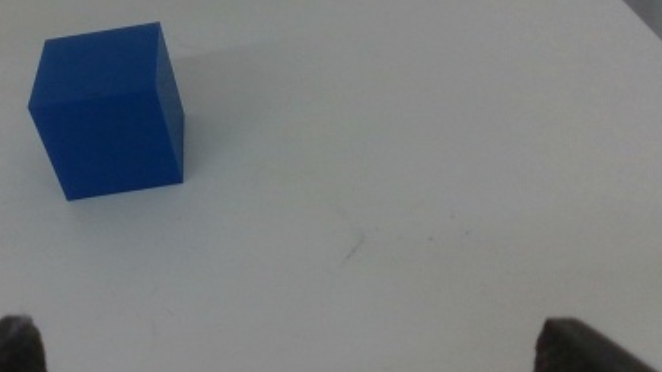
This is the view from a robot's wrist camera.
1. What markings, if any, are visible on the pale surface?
The surface bears a short, thin dark scuff and a few small dark specks.
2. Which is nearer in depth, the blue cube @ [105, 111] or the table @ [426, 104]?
Looks like the blue cube.
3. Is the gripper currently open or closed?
The gripper is open, with its two fingertips spread well apart.
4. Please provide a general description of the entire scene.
A plain blue cube rests on a smooth, pale grey surface, towards the upper left of the view. Two dark gripper fingertips are visible at the lower left and lower right, and the rest of the surface is largely empty.
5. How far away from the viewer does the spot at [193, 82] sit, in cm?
I'd estimate 39.7 cm.
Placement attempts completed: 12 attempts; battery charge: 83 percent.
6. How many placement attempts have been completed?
12 attempts.
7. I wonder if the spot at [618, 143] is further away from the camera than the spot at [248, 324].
Yep.
